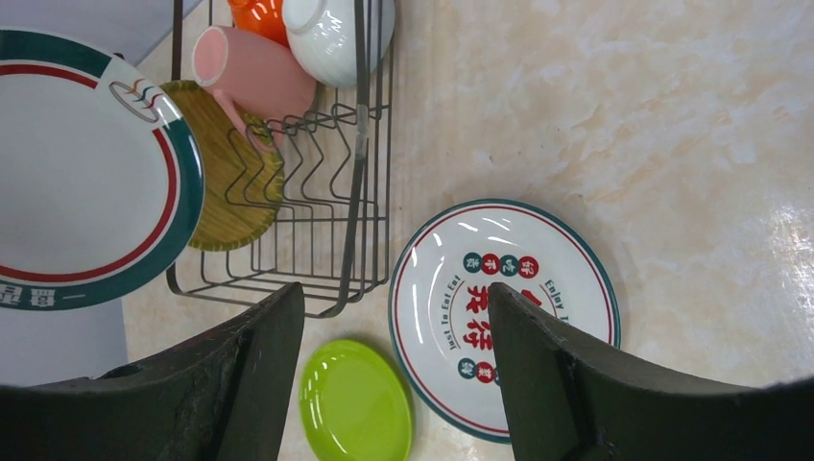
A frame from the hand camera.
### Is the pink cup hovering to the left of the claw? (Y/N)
Y.

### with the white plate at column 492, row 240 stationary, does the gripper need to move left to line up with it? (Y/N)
N.

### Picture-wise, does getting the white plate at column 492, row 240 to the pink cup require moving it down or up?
up

